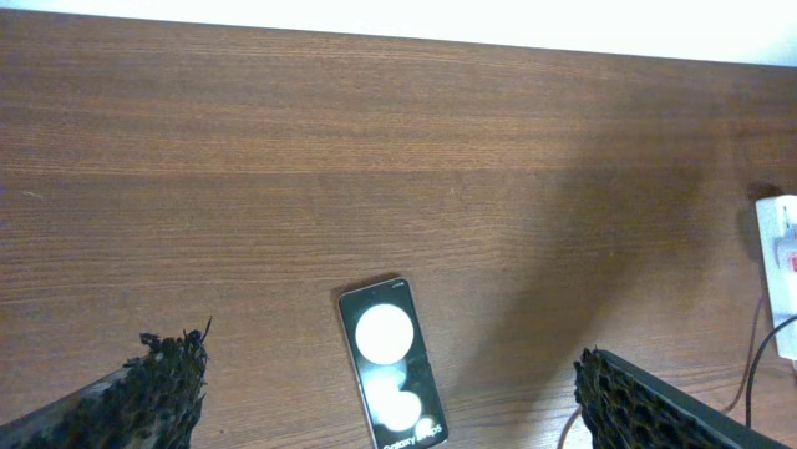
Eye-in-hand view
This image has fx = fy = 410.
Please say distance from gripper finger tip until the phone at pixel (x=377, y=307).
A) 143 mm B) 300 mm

B)

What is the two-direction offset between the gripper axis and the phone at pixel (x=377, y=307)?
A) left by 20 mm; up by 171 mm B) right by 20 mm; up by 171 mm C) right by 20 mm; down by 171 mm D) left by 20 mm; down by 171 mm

D)

